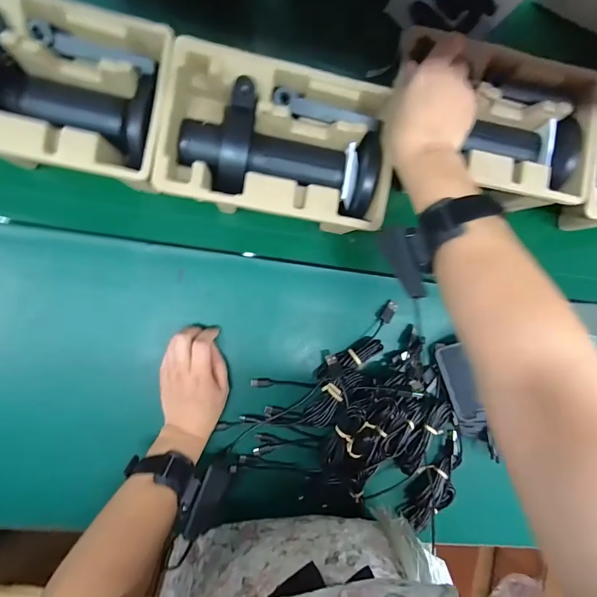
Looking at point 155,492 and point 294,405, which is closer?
point 155,492

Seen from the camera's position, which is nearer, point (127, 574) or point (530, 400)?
point (530, 400)

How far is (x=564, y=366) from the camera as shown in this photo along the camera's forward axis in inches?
8.51

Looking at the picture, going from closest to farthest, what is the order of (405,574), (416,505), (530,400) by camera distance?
1. (530,400)
2. (405,574)
3. (416,505)

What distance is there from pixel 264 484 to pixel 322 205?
1.130ft

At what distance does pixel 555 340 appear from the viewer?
22.2 cm

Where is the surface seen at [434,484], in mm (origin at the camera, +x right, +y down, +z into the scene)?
(175, 240, 482)

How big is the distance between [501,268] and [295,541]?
1.025 ft

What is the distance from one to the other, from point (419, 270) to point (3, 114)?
0.388 metres

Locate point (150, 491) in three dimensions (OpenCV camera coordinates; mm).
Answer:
(-141, 184, 355)

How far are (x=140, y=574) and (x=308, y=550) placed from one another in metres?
0.145

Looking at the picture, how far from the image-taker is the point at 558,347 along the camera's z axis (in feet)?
0.724

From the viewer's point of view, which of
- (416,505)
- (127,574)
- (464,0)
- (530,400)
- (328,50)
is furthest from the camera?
(328,50)

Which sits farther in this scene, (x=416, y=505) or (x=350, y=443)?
(x=416, y=505)

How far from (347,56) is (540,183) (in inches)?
12.93

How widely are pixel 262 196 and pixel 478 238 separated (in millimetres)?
197

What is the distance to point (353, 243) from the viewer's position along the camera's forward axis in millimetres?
486

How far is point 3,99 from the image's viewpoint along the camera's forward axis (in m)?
0.342

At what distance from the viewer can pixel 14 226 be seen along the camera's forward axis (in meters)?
0.439

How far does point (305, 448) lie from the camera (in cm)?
47.0

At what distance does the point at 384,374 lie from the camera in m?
0.485

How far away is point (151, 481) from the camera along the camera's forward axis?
14.30 inches

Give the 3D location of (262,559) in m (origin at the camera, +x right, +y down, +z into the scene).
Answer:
(-0.034, 0.244, 0.349)
